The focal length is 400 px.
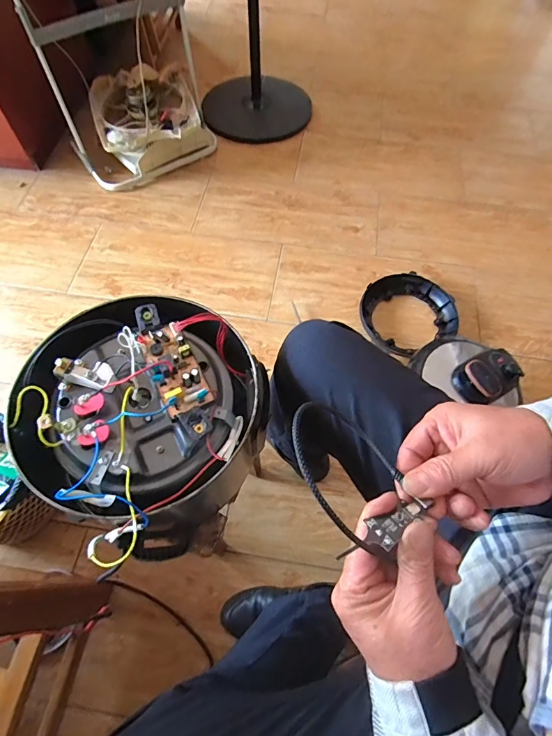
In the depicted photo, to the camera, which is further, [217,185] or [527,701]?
[217,185]

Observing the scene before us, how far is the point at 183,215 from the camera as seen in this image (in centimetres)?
133.3

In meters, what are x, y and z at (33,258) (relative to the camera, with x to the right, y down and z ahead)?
(-0.756, -0.343, 1.242)

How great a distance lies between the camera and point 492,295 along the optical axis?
120.1cm

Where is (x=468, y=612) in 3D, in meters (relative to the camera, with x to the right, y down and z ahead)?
(0.171, 0.218, 0.353)

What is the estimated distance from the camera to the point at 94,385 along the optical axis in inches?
17.64

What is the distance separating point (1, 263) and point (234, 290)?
0.729m

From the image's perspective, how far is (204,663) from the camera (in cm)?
77.3

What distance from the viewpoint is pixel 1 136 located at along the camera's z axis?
1.290m

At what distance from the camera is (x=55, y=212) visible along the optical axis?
133.0 centimetres

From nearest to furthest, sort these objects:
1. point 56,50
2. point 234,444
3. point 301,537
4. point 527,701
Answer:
point 527,701
point 234,444
point 301,537
point 56,50

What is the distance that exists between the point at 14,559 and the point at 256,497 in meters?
0.531

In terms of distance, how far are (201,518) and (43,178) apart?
1439 millimetres

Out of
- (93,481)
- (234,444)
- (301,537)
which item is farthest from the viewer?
(301,537)

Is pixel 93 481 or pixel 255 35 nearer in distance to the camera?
pixel 93 481

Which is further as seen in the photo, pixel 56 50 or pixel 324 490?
pixel 56 50

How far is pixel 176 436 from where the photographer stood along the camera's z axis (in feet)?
1.437

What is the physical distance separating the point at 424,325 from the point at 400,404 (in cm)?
77.6

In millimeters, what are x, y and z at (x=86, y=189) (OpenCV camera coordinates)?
(-666, -627, 1395)

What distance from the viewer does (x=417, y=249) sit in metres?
1.273

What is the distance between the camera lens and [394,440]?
1.426 feet

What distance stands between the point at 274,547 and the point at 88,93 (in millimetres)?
1523
